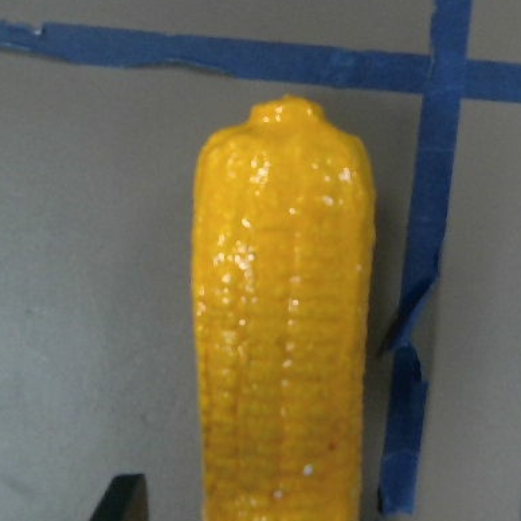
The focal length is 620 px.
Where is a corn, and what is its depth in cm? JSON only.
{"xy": [283, 228], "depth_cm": 12.5}
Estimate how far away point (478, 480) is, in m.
0.17
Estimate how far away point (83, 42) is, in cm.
16.1
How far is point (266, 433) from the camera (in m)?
0.13
